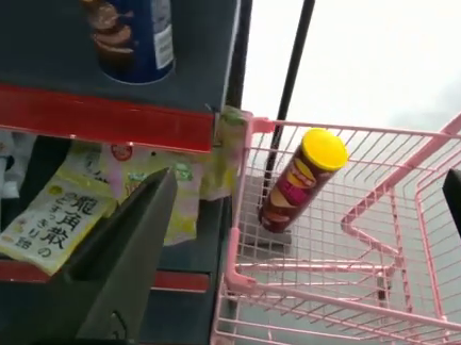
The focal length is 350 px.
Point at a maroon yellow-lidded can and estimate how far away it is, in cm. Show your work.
Location: (302, 178)
Endpoints: (282, 171), (318, 192)
Apparent size = sqrt((318 - 282)^2 + (192 - 171)^2) = 42 px
Real size ≈ 6.2 cm
Distance = focal length * real size / apparent size = 350 * 6.2 / 42 = 51.7 cm
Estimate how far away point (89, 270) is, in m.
0.08
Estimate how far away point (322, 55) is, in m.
2.05
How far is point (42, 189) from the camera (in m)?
0.68
